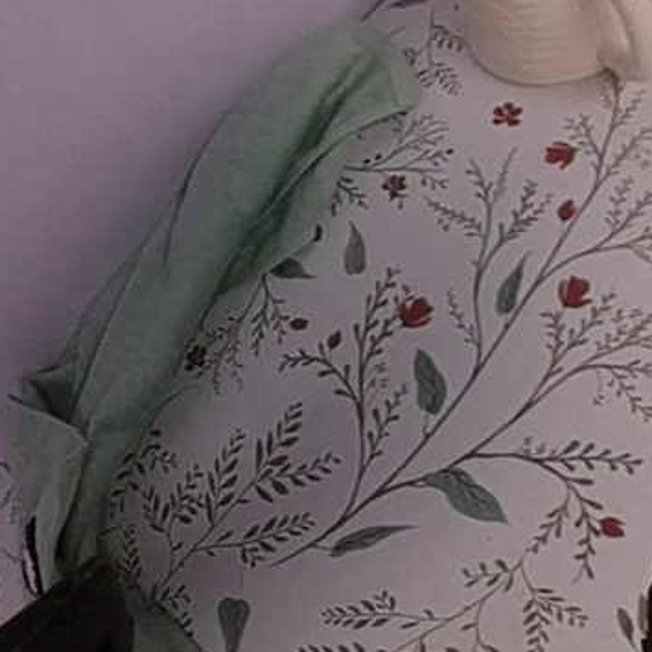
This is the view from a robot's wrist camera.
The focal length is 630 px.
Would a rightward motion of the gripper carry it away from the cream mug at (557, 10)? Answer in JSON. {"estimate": false}
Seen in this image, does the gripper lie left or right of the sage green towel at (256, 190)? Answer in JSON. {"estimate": "right"}
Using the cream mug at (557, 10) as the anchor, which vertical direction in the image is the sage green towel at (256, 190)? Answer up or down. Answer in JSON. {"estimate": "down"}
